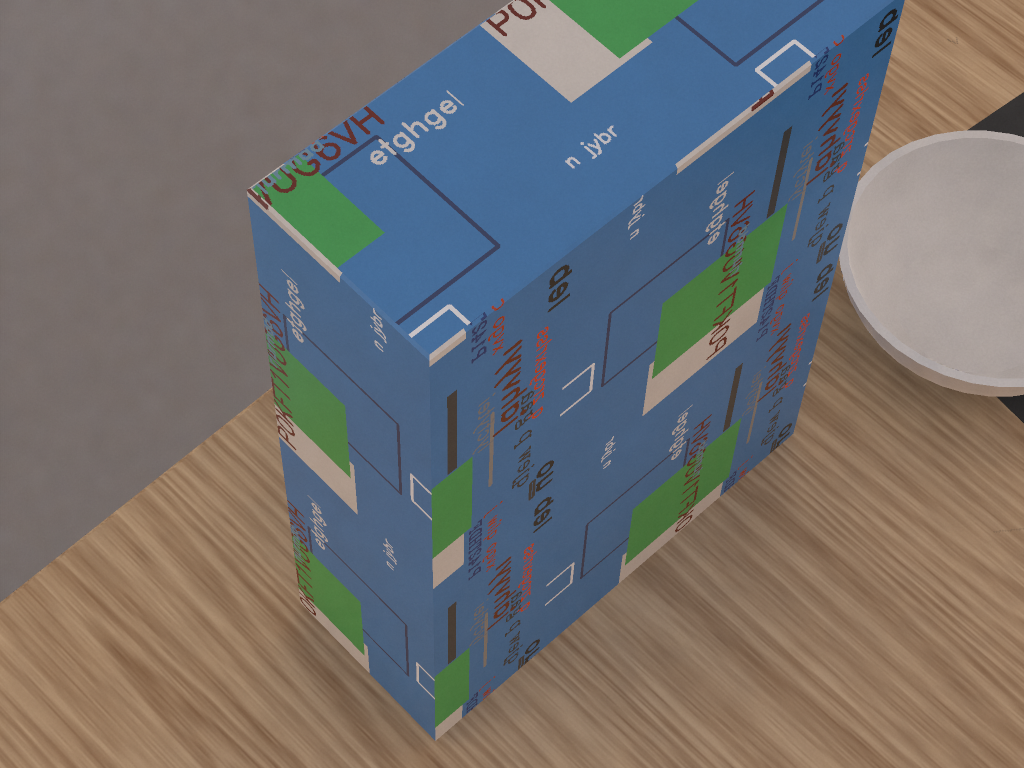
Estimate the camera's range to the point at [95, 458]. approx. 53.2 in
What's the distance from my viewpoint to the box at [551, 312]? approx. 20.5 in
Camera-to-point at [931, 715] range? approx. 26.8 in
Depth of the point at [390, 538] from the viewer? approx. 23.1 in
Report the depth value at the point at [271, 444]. approx. 28.4 in
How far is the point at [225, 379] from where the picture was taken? approx. 55.4 in
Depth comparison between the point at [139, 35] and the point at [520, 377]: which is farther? the point at [139, 35]
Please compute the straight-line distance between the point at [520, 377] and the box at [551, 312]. approx. 0.8 in
